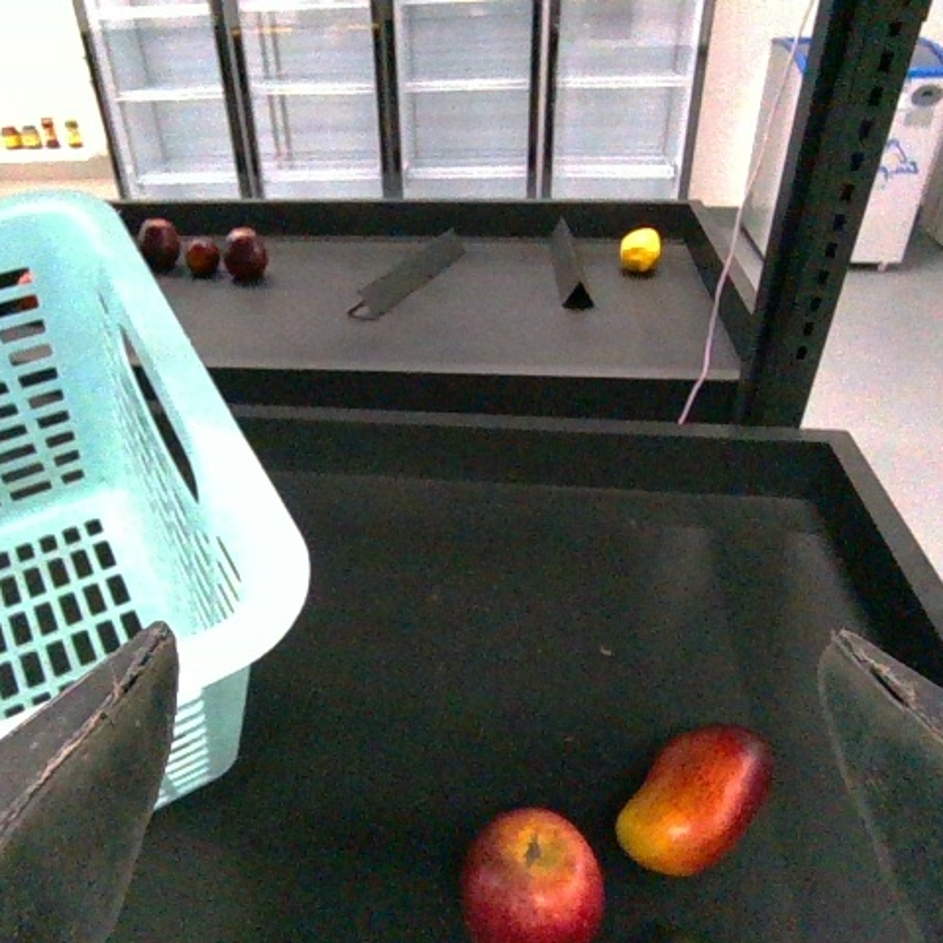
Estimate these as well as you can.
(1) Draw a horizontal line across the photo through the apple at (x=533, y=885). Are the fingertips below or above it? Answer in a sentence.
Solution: In the photo, the fingertips are above the apple at (x=533, y=885).
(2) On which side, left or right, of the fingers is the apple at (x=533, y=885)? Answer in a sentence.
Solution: The apple at (x=533, y=885) is positioned to the gripper's right.
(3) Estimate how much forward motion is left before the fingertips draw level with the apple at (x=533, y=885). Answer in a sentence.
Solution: The fingertips would draw even with the apple at (x=533, y=885) after a forward move of 16.9 cm.
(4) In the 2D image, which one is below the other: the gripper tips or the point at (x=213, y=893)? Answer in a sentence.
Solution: The point at (x=213, y=893) appears below the gripper tips in the 2D image.
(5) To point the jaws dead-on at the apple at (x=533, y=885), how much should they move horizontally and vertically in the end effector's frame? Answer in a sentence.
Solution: The alignment correction needed for the apple at (x=533, y=885) in the gripper frame is 4.3 cm to the right and 31.5 cm down.
